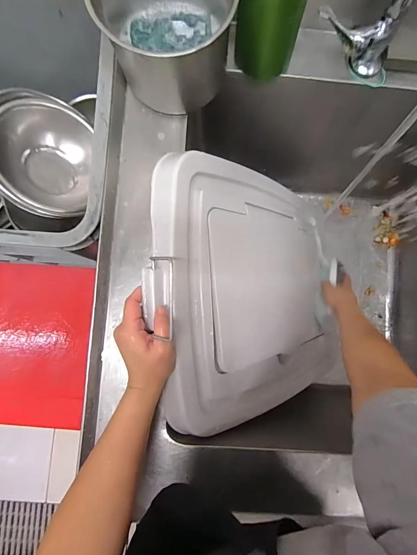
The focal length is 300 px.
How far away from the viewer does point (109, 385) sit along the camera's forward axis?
1.291ft

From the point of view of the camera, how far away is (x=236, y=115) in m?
0.561

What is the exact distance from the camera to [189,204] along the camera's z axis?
1.254 feet

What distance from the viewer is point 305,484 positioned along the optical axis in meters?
0.361

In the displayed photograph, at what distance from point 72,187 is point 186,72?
25.3 centimetres

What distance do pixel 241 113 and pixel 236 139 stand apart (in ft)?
0.155

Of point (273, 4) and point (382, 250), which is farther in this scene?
point (382, 250)

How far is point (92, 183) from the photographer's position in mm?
409

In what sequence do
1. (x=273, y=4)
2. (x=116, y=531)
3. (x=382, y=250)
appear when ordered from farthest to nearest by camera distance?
(x=382, y=250)
(x=273, y=4)
(x=116, y=531)

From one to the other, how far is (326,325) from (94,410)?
1.544 ft

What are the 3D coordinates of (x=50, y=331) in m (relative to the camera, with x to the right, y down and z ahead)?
(-0.354, 0.126, 0.695)

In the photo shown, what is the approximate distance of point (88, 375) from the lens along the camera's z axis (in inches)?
14.99

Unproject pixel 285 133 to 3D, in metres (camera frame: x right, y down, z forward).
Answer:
(0.148, -0.269, 0.571)

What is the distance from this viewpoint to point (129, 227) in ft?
1.377

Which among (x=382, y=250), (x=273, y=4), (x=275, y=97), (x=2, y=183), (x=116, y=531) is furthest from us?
(x=382, y=250)

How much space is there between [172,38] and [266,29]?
11.7 cm

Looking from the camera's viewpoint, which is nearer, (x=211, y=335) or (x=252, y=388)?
(x=211, y=335)

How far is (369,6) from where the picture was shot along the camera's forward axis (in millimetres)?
417

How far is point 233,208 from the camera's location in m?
0.449

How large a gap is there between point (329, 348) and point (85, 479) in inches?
19.60

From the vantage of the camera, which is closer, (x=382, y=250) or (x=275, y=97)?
(x=275, y=97)

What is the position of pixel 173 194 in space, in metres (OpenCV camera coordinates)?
(-0.039, -0.097, 0.363)

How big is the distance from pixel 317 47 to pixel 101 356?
0.526 meters
